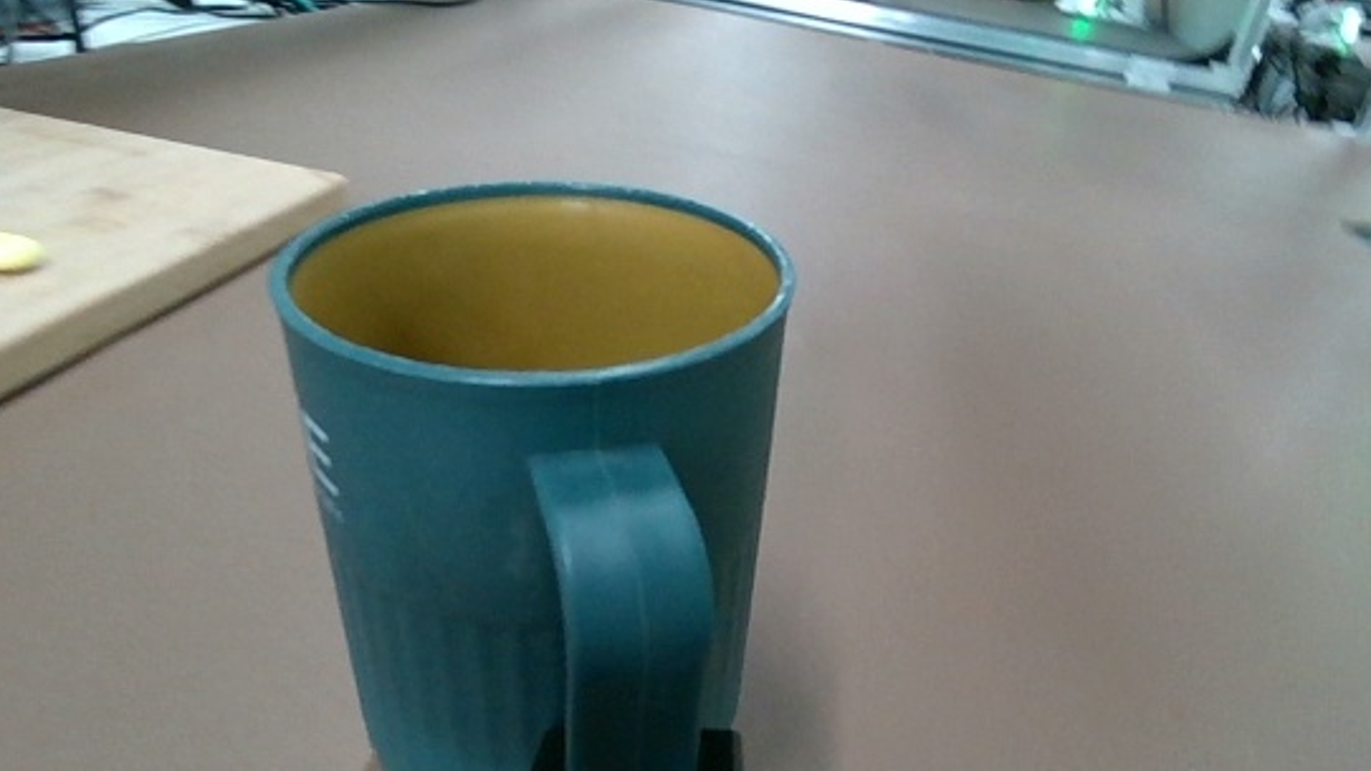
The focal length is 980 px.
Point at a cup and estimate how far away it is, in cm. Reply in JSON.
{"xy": [537, 484], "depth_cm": 12.2}
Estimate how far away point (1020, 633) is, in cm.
26.7
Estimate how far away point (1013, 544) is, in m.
0.30
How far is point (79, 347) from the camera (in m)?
0.32
